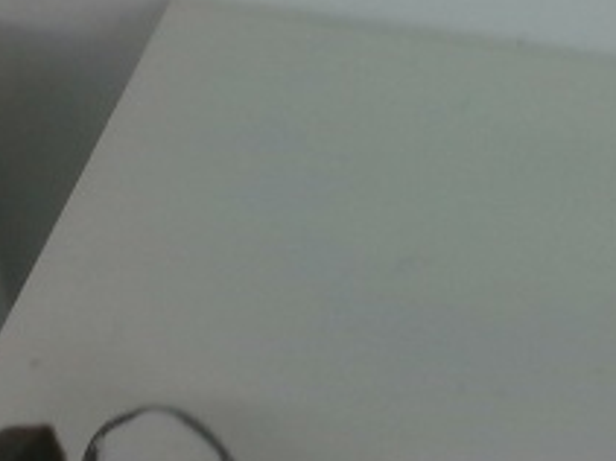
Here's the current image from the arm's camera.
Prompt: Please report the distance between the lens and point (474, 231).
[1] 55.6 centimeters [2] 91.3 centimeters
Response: 1

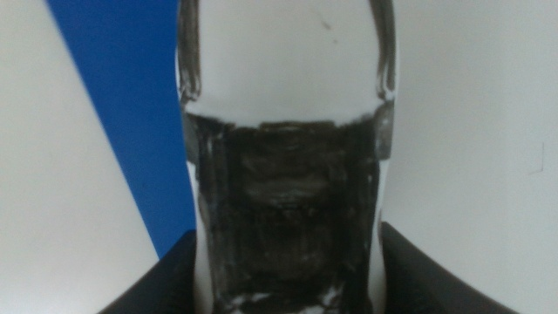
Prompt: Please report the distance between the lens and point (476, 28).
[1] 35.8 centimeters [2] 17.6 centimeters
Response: 2

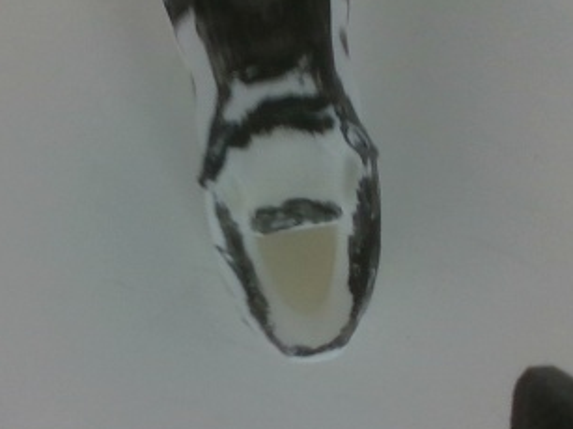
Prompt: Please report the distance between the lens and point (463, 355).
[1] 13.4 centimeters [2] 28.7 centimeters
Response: 2

